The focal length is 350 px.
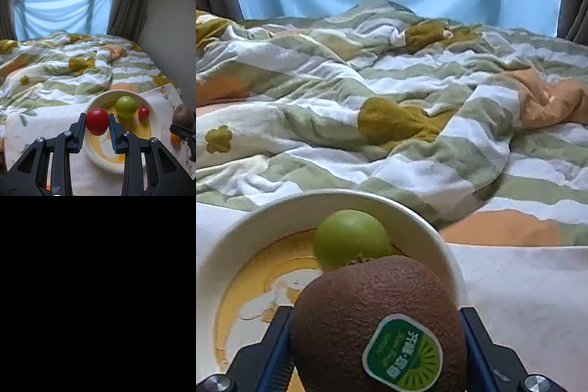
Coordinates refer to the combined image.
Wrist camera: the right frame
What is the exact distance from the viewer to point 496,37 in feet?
2.98

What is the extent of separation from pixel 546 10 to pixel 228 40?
3.692 feet

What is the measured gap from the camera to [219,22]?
0.85m

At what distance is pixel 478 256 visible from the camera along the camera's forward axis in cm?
28.3

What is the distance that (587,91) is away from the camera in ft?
2.24

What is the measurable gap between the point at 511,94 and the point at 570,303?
0.51m

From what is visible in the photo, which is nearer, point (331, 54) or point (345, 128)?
point (345, 128)

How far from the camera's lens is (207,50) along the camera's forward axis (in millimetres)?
816

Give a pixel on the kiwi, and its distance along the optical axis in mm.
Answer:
[380,357], 78 mm

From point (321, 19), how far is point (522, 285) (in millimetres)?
1133

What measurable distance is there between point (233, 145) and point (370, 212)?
510 mm

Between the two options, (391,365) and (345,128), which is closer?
(391,365)

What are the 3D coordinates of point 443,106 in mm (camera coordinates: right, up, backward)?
(106, 185, -707)

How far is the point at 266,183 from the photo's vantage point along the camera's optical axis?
601 mm

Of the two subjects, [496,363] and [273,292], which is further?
[273,292]

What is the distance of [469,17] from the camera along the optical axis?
1.23 m

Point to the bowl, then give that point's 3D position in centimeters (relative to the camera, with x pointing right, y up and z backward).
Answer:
[202,294], at (-14.2, -7.2, -22.9)

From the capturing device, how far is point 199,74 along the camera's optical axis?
0.77 metres

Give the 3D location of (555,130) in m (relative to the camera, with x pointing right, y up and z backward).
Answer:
(0.338, 0.140, -0.666)
